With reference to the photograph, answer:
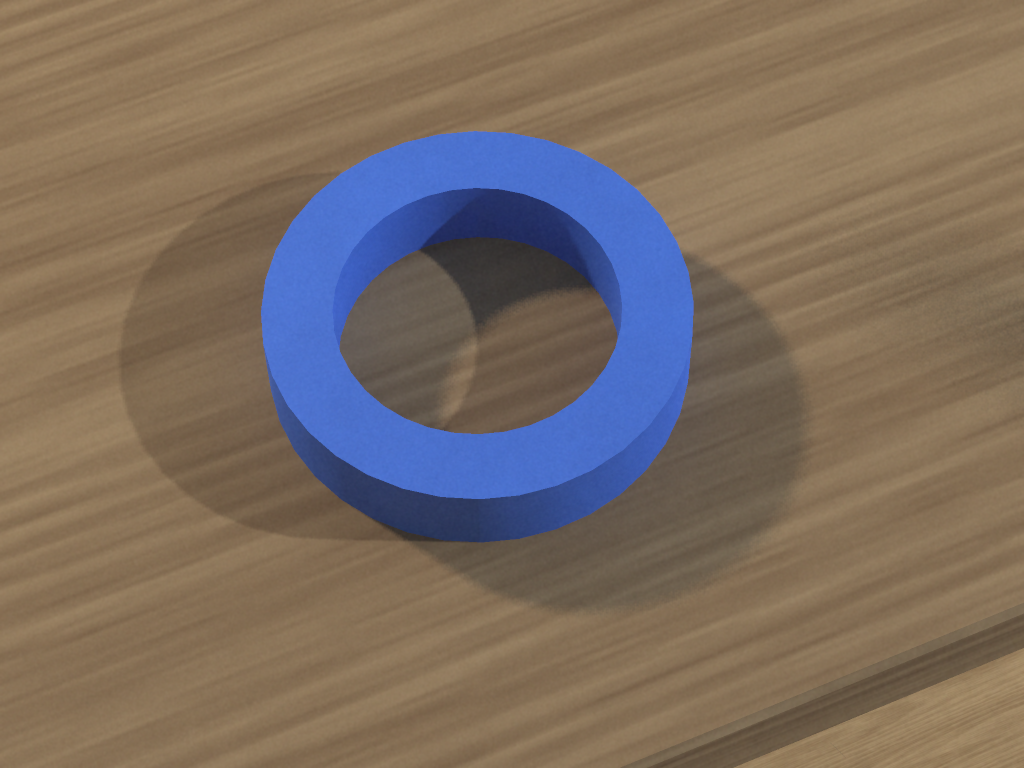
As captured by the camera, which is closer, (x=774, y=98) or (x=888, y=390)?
(x=888, y=390)

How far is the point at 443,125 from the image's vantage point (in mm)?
773

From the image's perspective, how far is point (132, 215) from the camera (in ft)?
2.488

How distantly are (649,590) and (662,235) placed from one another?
9.6 centimetres

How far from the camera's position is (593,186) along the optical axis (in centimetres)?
73.3

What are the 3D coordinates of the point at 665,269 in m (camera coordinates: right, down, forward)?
(0.041, -0.030, 0.719)

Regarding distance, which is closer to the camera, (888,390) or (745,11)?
(888,390)

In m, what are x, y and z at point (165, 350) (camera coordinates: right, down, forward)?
(-0.094, -0.009, 0.736)

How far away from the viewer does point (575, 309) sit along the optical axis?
0.742 meters

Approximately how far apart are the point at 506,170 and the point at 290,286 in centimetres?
6.8

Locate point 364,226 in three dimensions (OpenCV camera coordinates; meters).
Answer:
(-0.039, -0.042, 0.727)

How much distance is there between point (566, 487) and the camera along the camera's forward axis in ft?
2.265

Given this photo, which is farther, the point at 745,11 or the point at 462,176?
the point at 745,11

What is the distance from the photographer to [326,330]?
2.332 ft

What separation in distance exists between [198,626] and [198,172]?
0.462 ft

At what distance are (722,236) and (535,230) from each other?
5.3cm

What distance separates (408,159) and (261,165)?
2.02 inches

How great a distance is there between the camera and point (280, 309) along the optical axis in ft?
2.343

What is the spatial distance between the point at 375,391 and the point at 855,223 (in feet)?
0.467

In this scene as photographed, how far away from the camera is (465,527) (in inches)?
27.53

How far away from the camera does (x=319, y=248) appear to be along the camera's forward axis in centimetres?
72.4
